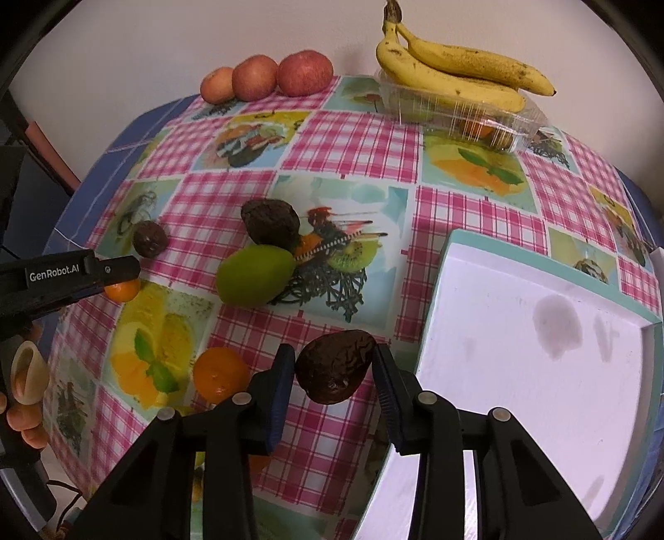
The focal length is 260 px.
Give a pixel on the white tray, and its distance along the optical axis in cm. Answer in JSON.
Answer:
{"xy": [539, 353], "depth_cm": 12.9}

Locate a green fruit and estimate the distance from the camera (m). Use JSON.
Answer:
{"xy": [255, 280], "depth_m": 0.146}

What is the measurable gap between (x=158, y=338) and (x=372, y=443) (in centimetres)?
17.7

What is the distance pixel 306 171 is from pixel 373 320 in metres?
0.140

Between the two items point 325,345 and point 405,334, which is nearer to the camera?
point 325,345

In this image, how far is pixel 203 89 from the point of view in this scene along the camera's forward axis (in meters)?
0.281

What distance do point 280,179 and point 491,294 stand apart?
194 millimetres

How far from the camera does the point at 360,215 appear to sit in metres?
0.187

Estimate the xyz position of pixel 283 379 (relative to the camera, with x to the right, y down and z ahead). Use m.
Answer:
(-0.017, 0.035, 0.088)

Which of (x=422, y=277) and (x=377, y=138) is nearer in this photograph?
(x=422, y=277)

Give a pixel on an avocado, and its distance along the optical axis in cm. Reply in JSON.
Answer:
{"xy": [272, 222], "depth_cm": 16.1}

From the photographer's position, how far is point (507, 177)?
7.21 inches

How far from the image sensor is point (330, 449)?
0.429 ft

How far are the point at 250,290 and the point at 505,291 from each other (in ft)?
0.556

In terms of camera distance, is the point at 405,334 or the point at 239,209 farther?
the point at 239,209

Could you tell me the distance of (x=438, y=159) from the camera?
0.648ft

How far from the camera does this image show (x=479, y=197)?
0.176 meters

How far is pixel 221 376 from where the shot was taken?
128 millimetres

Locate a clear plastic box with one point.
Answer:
(490, 121)

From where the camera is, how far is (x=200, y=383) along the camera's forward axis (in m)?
0.129

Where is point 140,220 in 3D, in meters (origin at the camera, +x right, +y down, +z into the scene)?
(-0.221, -0.075, 0.228)
